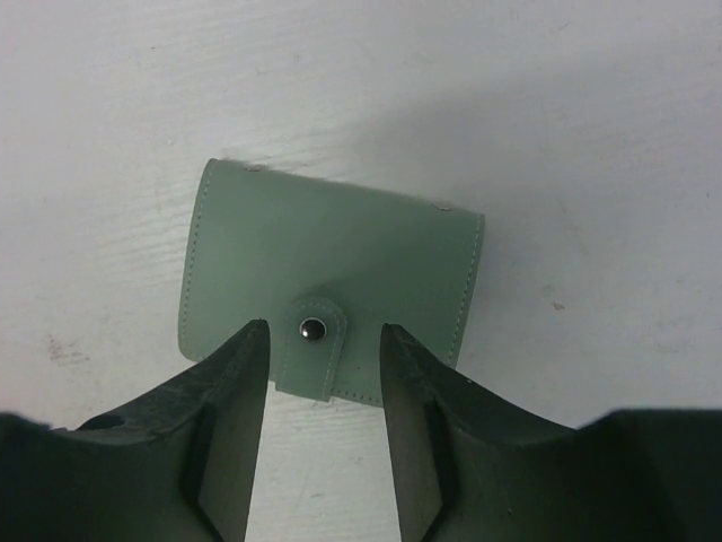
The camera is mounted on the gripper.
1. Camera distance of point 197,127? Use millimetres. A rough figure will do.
184 mm
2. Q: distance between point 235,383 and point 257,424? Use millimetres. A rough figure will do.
36 mm
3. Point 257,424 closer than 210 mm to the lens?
yes
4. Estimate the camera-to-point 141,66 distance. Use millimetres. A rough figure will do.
181 mm
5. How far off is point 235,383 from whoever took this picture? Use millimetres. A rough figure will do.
93 mm
